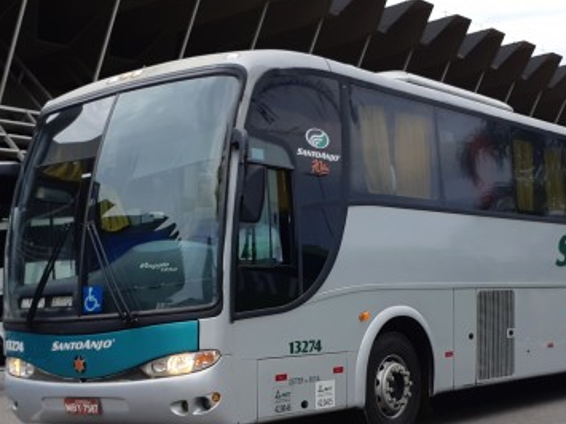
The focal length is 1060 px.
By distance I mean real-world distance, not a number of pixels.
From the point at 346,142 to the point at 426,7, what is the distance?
30.4 metres

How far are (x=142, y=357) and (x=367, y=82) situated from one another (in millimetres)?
3462

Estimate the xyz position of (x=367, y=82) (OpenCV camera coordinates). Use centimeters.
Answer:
(77, -119, 972)

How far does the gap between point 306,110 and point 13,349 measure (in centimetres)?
310

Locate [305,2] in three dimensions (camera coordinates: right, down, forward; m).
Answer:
(0.73, -6.71, 34.23)

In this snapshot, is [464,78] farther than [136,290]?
Yes

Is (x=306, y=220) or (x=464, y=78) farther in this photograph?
(x=464, y=78)

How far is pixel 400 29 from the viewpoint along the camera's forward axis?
3842 cm

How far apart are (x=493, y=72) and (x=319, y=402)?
38.2 metres

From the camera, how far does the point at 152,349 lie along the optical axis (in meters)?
7.79

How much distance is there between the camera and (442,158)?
1062 centimetres

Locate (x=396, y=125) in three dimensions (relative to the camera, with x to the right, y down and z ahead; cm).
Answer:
(107, -82, 1001)

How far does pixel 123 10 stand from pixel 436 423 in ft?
75.2

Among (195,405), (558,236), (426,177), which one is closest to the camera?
(195,405)

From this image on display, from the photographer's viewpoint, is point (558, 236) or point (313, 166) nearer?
point (313, 166)

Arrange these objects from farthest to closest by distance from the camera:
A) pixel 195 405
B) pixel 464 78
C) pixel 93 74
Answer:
pixel 464 78
pixel 93 74
pixel 195 405

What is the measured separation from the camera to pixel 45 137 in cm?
921

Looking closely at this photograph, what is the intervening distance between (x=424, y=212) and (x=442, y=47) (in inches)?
1242

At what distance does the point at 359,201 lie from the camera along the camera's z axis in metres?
9.24

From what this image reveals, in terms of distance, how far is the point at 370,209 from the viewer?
30.8 ft

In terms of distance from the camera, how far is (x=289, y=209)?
27.8 feet

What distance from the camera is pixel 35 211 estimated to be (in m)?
8.84

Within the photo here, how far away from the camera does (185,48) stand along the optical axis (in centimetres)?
3360
